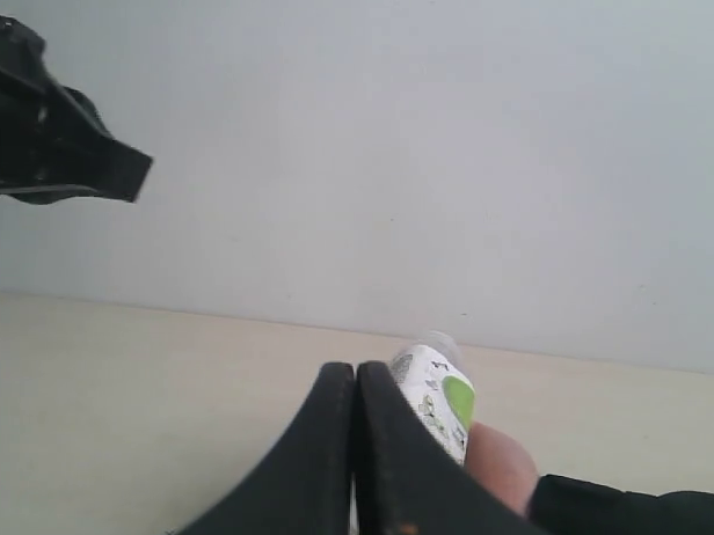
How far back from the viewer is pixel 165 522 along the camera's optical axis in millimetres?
447

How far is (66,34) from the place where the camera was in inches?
29.07

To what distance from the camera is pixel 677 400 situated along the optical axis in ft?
1.911

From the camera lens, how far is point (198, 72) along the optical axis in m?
0.698

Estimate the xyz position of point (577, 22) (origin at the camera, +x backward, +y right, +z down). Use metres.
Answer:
(-0.551, 0.214, -0.238)

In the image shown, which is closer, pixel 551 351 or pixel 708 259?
pixel 708 259

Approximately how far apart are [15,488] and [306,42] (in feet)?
1.705

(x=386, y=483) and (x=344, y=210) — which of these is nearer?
(x=386, y=483)

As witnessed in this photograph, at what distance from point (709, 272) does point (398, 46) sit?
1.310 ft

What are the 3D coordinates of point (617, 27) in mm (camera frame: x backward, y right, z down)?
(-542, 248, -229)

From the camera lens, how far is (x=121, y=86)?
0.740m

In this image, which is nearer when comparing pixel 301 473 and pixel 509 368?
pixel 301 473

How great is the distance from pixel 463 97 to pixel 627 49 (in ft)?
0.526

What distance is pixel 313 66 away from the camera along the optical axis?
64.9 cm

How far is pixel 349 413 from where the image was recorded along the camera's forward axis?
96mm

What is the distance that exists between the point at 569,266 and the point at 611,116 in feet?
0.540

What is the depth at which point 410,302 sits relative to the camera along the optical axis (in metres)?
0.712

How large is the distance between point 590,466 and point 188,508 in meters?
0.332

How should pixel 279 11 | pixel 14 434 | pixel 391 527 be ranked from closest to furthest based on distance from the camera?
pixel 391 527
pixel 14 434
pixel 279 11

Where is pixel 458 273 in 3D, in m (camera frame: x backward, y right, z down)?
(-0.679, 0.120, 0.007)

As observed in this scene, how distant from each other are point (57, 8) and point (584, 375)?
785 millimetres

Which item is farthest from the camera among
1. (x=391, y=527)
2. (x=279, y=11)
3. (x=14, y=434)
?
(x=279, y=11)

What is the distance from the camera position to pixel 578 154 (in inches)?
23.32
